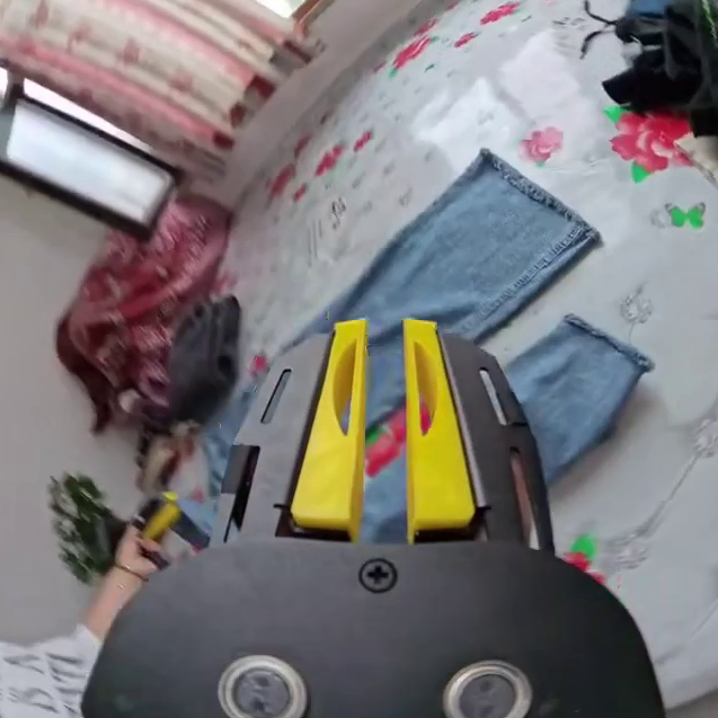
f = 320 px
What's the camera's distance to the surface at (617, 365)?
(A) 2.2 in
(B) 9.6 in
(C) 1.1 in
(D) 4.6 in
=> (B) 9.6 in
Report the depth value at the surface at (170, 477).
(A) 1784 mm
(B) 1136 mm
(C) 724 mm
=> (B) 1136 mm
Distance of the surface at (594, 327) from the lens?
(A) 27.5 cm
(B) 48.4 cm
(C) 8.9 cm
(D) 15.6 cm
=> (A) 27.5 cm
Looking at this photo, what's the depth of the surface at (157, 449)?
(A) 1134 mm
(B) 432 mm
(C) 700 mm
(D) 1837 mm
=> (A) 1134 mm
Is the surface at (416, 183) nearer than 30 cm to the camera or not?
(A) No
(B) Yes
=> (A) No
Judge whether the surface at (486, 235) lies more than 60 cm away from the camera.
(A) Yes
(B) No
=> (B) No
